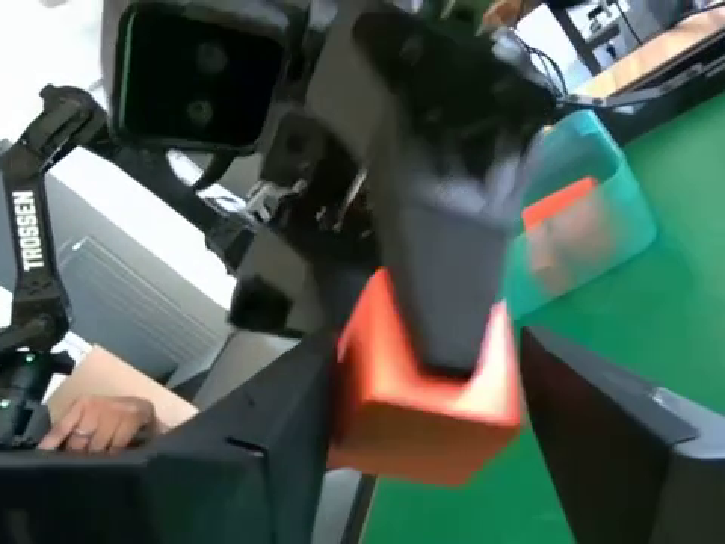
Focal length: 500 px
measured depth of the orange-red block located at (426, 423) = 9 cm
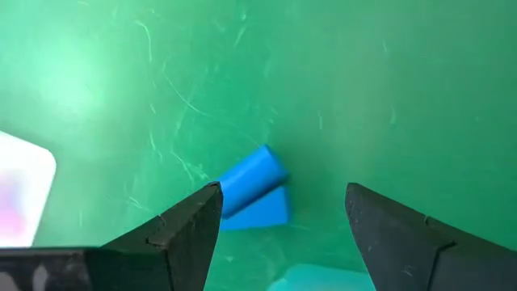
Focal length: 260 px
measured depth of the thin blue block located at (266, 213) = 19 cm
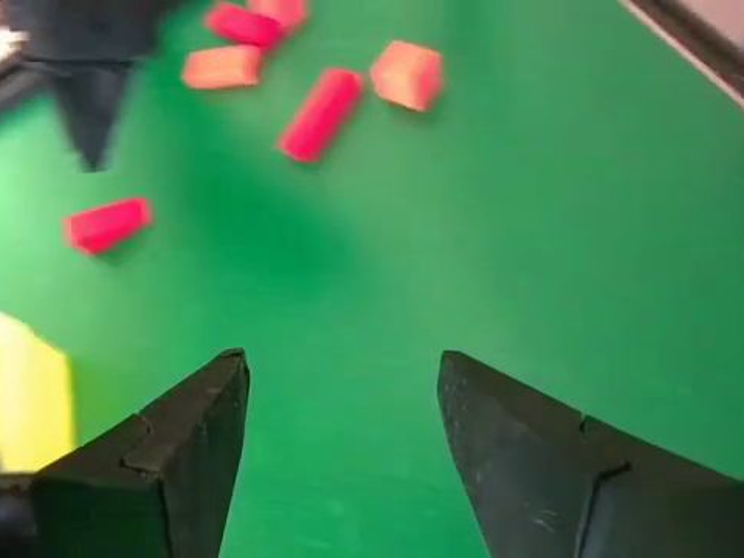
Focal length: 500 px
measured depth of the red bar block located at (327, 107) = 38 cm
